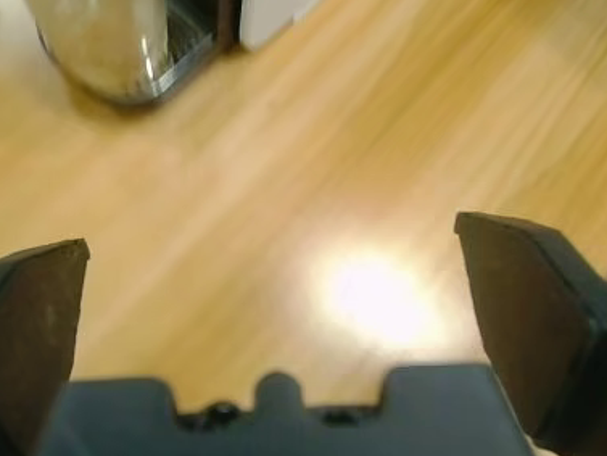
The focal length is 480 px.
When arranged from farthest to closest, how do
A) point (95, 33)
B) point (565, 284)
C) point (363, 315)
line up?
1. point (363, 315)
2. point (95, 33)
3. point (565, 284)

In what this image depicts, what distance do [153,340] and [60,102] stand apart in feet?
0.507

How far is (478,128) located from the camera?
1.129 ft

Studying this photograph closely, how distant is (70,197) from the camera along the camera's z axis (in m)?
0.269

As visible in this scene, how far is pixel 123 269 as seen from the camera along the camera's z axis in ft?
0.862

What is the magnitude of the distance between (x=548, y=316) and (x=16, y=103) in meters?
0.300

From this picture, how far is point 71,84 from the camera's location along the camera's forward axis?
0.952 feet

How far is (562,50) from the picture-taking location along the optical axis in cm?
38.2

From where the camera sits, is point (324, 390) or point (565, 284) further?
point (324, 390)

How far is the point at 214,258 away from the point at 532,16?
0.301 meters

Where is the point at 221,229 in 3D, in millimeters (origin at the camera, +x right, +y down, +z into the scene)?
(-49, 1, 282)

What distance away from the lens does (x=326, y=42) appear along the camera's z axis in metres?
0.340

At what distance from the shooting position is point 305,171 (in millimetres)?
306

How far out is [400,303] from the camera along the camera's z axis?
29.2 centimetres

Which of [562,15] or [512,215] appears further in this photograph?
[562,15]

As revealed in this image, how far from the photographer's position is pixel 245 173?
0.297 meters

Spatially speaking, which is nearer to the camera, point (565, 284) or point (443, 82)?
point (565, 284)

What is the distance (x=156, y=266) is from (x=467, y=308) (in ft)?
0.623

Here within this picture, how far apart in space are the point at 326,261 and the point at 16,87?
0.696 ft

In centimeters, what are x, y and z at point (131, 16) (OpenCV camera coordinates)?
(-8.1, -9.9, 23.0)

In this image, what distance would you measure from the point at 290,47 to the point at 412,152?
10.7cm

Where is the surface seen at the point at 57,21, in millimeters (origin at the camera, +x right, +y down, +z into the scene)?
(-115, -96, 224)

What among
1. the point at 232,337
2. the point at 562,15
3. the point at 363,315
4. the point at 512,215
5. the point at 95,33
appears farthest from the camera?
the point at 562,15
